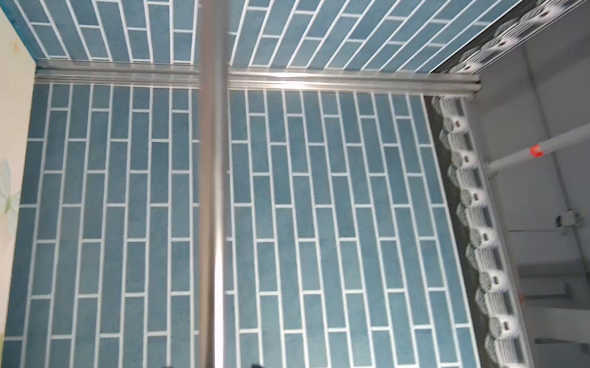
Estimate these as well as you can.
Could you estimate how much farther the point at x=168, y=161 is from the camera than the point at x=210, y=78 in cm? Reply in plain English.
Approximately 59.2 cm.
The point at x=434, y=114 — depth in cm? Reply in plain English.
Its depth is about 87.5 cm.
Checking: how far is the point at x=84, y=81 from my camera right now in cm? Reply in plain English.
62.9 cm, roughly.
Please give distance of the point at x=153, y=297 from the point at x=345, y=281. Use cm. Reply in plain English.
My estimate is 36.3 cm.
